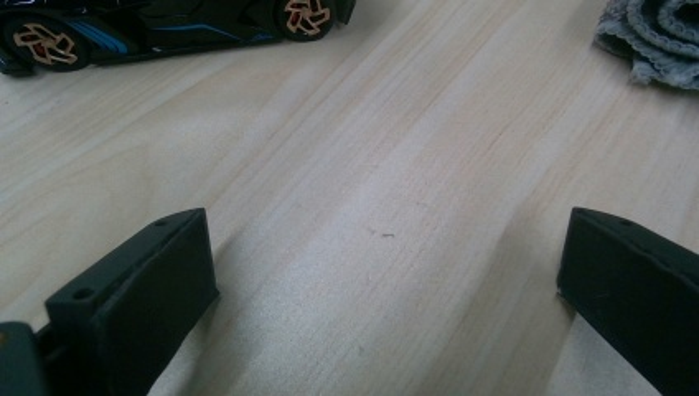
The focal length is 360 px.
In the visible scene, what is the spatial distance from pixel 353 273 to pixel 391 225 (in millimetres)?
18

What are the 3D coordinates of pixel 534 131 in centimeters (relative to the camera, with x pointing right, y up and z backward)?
(6.4, 2.3, -12.2)

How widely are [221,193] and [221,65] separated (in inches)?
2.19

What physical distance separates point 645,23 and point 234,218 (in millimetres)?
155

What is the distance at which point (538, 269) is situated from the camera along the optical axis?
101mm

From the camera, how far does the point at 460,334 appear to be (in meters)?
0.093

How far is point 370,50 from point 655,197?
10.9cm

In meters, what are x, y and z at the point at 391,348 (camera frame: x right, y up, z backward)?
(0.011, -0.039, -0.092)

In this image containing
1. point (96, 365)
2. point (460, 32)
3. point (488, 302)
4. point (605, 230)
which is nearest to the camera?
point (96, 365)

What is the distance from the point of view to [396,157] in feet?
0.385

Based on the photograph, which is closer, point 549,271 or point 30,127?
point 549,271

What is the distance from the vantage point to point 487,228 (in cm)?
10.6

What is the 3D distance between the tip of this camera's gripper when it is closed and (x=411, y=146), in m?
0.028

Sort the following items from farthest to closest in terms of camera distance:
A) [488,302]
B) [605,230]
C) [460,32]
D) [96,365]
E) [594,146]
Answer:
[460,32] > [594,146] > [488,302] > [605,230] > [96,365]

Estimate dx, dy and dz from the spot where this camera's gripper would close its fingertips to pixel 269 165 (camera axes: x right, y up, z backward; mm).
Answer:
(-36, 18, -2)

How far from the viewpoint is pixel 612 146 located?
0.120m

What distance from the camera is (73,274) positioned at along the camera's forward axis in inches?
3.92

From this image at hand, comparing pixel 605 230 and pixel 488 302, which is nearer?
pixel 605 230

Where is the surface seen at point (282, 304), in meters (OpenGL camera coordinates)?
(-0.018, -0.029, -0.096)

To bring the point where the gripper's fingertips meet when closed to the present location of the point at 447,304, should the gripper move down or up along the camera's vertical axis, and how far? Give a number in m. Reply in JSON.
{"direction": "down", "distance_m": 0.021}

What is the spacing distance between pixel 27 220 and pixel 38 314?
30 mm

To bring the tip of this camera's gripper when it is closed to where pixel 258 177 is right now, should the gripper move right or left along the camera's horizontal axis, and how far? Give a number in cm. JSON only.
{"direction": "left", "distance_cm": 3.9}

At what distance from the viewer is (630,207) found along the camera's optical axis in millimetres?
110

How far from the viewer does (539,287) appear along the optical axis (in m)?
0.099

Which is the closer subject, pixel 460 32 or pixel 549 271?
pixel 549 271

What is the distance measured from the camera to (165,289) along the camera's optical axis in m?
0.065

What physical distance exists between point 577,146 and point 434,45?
0.065 m
